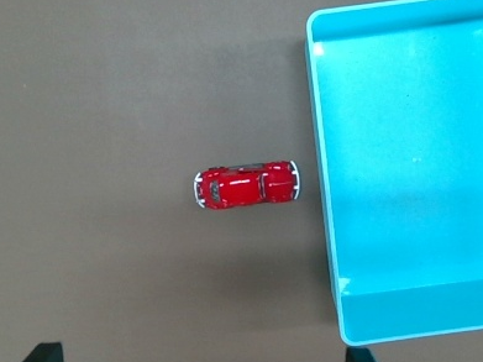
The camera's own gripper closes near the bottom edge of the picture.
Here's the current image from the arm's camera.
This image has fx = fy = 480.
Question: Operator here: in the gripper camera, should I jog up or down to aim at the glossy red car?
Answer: up

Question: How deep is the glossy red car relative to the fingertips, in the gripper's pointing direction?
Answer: 34.2 cm

